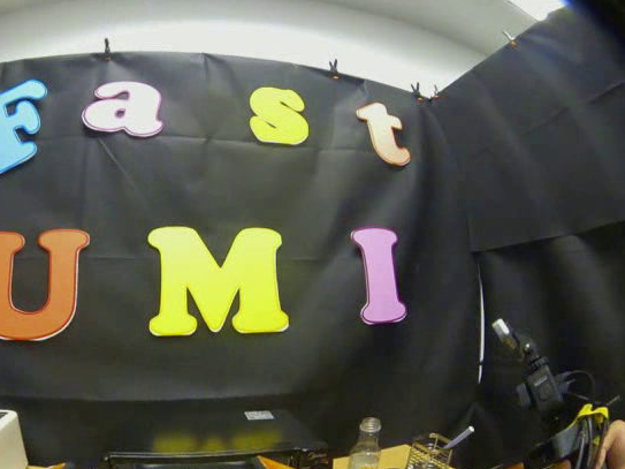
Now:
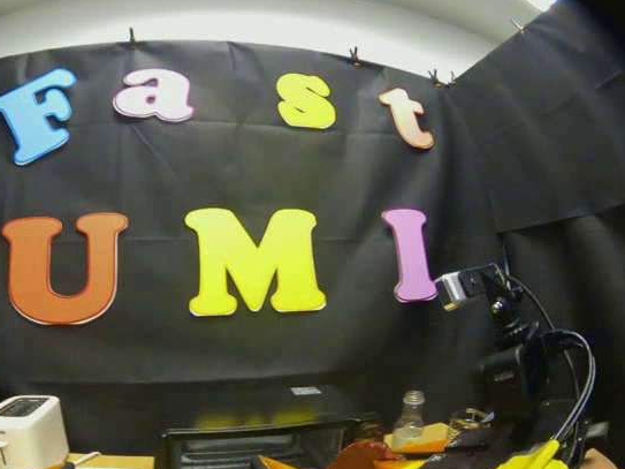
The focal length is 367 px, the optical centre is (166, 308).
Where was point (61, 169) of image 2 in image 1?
[27, 184]
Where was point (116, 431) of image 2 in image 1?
[72, 448]
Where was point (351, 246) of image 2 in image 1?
[318, 266]
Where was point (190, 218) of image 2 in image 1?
[153, 236]
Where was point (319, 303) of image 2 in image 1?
[281, 324]
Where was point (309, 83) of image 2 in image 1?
[283, 97]
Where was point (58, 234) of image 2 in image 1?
[20, 250]
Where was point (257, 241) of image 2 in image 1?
[220, 260]
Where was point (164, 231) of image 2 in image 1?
[126, 248]
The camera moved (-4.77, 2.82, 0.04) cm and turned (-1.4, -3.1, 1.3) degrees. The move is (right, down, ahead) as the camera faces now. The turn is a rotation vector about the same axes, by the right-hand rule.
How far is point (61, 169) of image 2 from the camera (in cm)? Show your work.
In image 1: (27, 184)
Lens distortion: too large to triangulate
Estimated depth ≈ 86.1 cm
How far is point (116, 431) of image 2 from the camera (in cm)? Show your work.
In image 1: (72, 448)
Lens distortion: too large to triangulate
Estimated depth ≈ 80.4 cm
